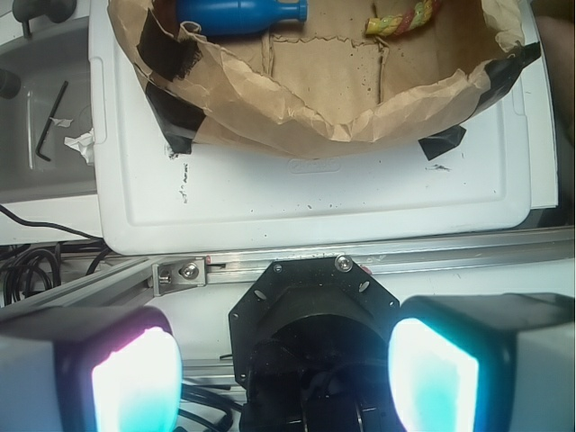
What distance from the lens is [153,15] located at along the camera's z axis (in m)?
0.135

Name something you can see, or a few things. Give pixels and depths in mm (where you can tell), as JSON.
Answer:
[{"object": "white tray", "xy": [315, 202], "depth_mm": 275}, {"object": "bottle", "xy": [238, 13]}, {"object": "aluminium rail", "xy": [378, 261]}]

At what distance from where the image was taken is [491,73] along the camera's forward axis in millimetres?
143

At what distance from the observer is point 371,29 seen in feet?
0.834

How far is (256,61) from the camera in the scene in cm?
26.9
